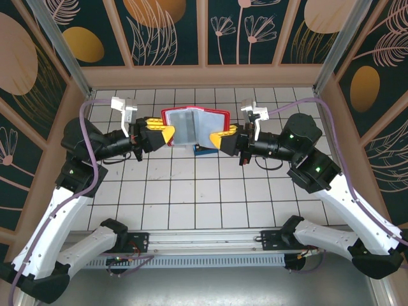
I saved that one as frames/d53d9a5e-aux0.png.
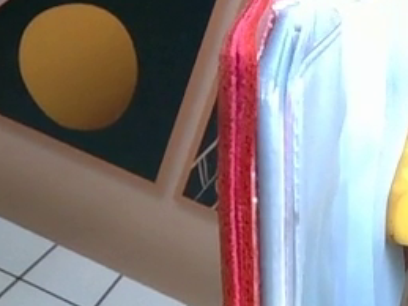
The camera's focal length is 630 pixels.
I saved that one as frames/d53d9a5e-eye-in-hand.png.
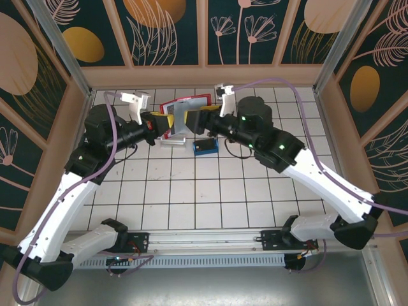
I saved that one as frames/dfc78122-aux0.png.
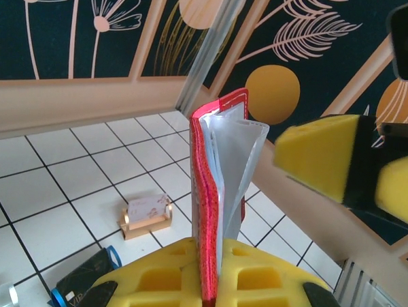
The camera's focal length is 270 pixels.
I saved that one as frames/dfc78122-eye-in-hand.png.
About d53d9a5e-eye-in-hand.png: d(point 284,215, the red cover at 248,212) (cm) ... 0.7
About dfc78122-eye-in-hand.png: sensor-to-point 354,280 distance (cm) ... 70.9
